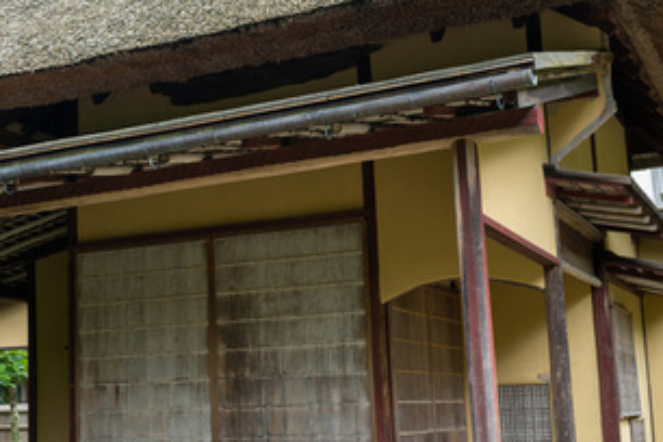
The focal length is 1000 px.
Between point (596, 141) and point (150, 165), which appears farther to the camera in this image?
point (596, 141)

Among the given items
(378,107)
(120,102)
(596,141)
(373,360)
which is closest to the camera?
(378,107)

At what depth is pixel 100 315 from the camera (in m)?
6.66

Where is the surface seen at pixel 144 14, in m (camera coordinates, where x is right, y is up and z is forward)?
(-1.22, 1.35, 6.47)

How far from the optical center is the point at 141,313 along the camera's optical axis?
21.5 feet

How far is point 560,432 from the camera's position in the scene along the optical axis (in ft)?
20.7

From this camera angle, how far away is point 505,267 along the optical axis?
7.01m

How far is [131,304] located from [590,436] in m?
3.29

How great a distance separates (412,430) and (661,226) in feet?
8.50

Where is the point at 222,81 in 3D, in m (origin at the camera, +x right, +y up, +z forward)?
(-0.75, 0.95, 6.83)

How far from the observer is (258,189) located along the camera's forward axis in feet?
21.0

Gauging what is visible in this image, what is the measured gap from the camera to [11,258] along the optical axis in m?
8.02

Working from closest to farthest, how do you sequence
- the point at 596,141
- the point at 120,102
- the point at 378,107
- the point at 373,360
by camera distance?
the point at 378,107
the point at 373,360
the point at 120,102
the point at 596,141

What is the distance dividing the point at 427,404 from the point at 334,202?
59.6 inches

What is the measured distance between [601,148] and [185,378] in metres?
4.15

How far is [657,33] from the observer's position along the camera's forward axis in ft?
22.1

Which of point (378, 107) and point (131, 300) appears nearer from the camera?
point (378, 107)

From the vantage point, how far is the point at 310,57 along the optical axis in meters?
6.64

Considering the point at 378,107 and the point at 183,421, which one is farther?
the point at 183,421

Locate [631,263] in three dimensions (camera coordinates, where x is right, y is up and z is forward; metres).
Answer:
(2.18, -0.32, 7.86)

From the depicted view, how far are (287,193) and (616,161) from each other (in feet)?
13.2

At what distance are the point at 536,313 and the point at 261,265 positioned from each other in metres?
2.71

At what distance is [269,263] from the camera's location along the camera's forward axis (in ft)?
20.7
